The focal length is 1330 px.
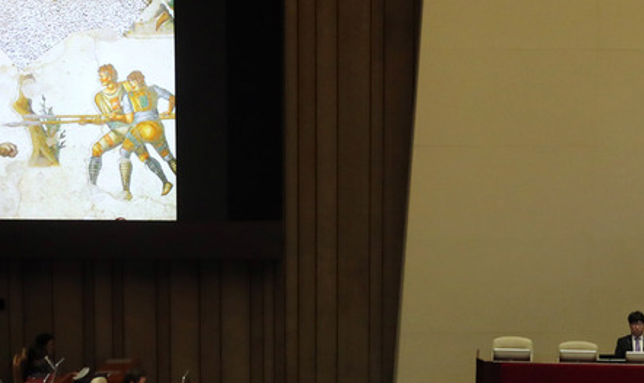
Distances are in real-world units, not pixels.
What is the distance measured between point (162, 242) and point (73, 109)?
160 centimetres

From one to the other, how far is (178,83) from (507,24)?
3.37 meters

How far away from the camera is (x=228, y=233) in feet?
45.0

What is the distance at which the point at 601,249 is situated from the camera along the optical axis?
42.5 ft

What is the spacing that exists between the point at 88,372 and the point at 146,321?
3.69ft

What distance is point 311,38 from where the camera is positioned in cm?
1396

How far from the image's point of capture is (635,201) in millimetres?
12882

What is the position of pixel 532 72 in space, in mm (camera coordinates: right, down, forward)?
(2060, -1172, 12906)

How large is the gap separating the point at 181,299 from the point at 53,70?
2.73 metres

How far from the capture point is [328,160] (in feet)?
46.1

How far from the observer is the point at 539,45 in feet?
42.2

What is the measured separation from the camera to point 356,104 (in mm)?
13982

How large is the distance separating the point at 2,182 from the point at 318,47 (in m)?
3.50

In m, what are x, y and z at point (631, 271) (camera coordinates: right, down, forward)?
(3.06, 0.79, 12.91)

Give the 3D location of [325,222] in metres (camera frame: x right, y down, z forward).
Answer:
(0.04, 0.33, 14.13)

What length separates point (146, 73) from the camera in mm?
13612

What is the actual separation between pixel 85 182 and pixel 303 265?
2417 millimetres

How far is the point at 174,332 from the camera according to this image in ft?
47.1
